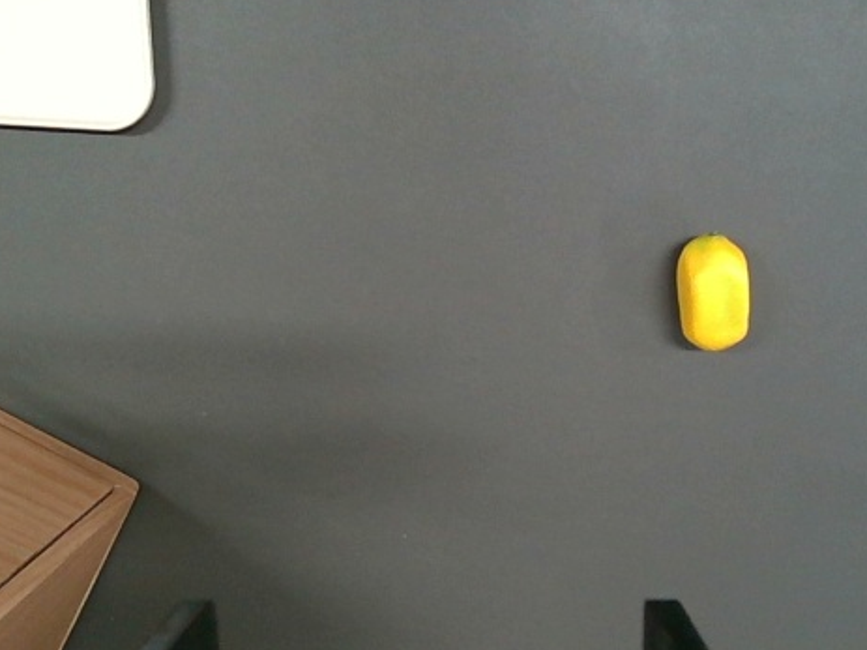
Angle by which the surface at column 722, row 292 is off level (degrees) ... 4
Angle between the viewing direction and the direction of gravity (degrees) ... 14
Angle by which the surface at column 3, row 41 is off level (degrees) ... 1
